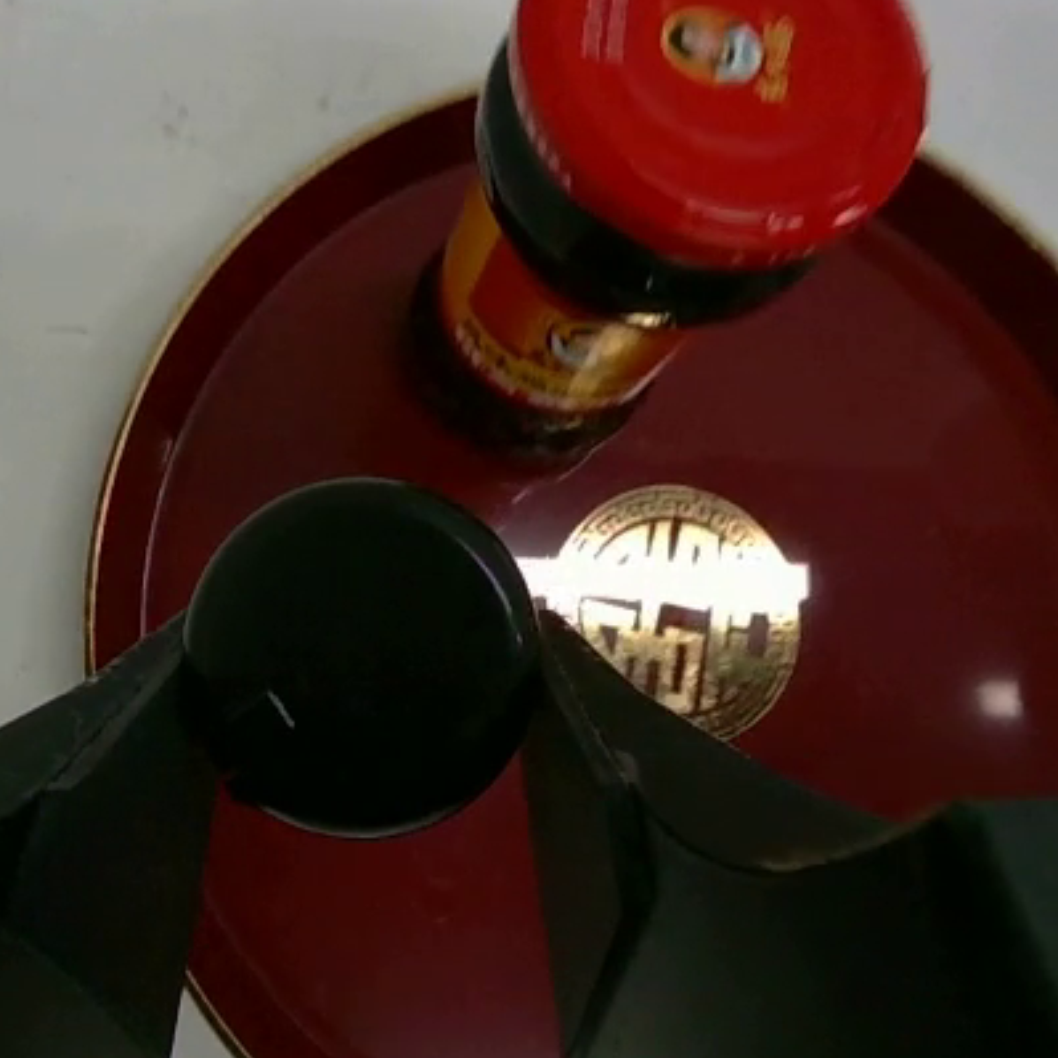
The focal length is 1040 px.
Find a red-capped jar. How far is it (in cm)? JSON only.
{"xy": [706, 91], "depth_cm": 15.3}
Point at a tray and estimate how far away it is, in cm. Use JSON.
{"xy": [926, 457], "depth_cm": 29.8}
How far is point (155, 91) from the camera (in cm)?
29.0
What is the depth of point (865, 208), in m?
0.156
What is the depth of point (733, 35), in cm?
15.6
